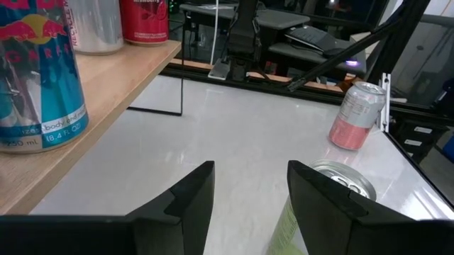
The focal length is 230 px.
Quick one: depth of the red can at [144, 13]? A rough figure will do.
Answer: around 301 mm
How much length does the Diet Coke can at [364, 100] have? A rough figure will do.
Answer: around 126 mm
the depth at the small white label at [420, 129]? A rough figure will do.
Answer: around 619 mm
